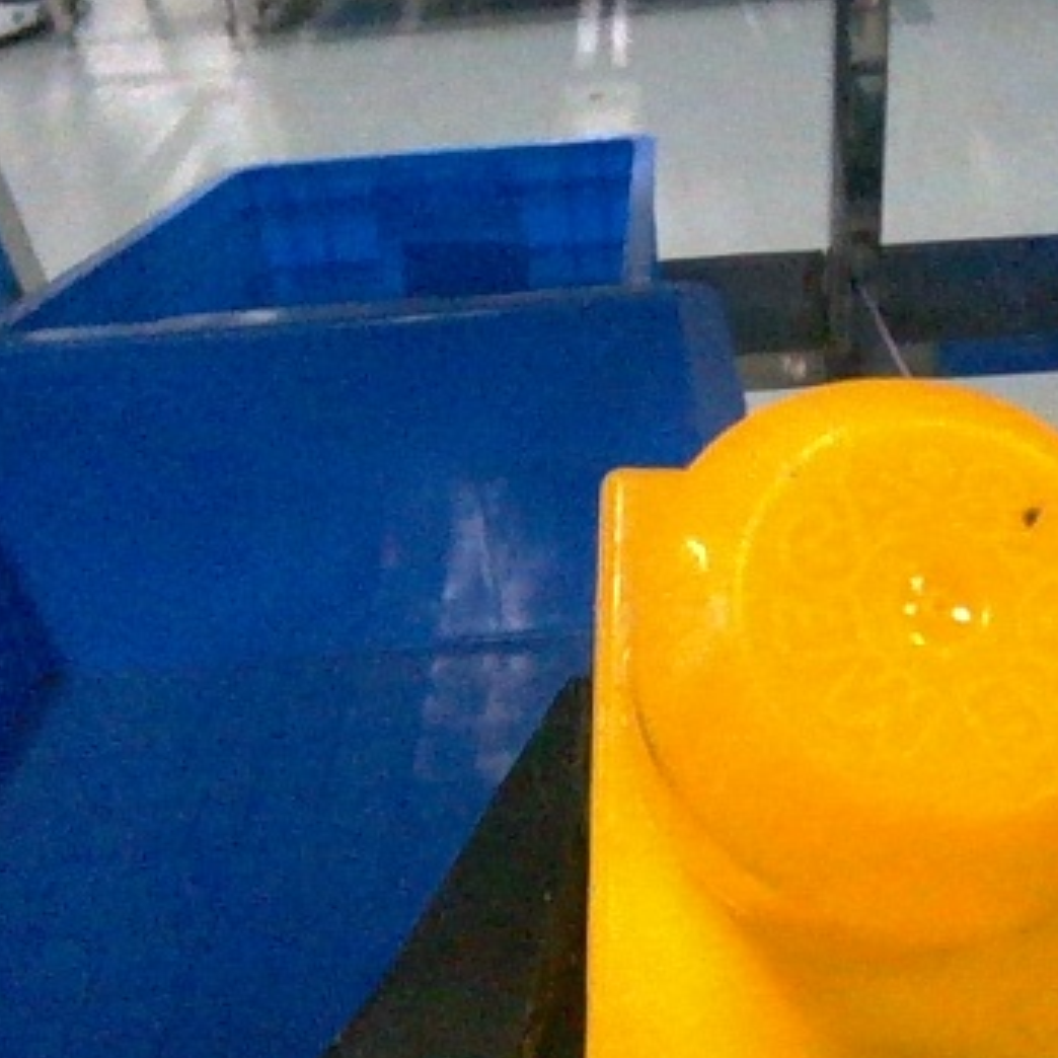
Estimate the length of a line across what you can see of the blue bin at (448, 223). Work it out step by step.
True span: about 33.0 cm
Edge pixels: (108, 250), (650, 208)
Span in the image = sqrt((650 - 108)^2 + (250 - 208)^2) = 544 px
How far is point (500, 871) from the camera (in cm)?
6.8
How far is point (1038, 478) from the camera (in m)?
0.07
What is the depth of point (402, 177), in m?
0.95
